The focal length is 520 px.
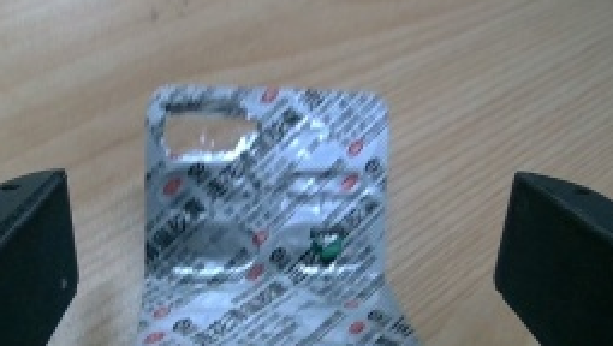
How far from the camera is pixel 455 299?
0.135m

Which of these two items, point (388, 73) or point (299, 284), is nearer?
point (299, 284)

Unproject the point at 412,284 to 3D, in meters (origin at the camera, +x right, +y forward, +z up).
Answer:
(0.027, 0.135, -0.029)

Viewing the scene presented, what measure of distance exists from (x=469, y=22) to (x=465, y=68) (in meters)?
0.021

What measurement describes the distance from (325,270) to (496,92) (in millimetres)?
88

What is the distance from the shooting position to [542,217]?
0.302ft

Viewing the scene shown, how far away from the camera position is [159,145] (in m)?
0.115

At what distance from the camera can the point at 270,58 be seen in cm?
16.2

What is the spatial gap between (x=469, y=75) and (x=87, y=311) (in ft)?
0.438

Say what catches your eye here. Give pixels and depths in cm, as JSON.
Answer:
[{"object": "silver foil blister pack", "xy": [268, 260], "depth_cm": 12.1}]

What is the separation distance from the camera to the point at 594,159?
0.166 meters

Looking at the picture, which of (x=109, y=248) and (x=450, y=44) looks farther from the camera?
(x=450, y=44)

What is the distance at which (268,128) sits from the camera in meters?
0.119

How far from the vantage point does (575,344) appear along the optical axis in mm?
84

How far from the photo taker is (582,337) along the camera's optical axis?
0.083 meters

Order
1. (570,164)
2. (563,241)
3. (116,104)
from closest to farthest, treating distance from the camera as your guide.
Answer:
(563,241) → (116,104) → (570,164)

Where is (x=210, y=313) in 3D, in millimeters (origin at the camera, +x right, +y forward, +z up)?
(-20, 107, -30)

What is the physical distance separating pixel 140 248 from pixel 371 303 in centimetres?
5.7
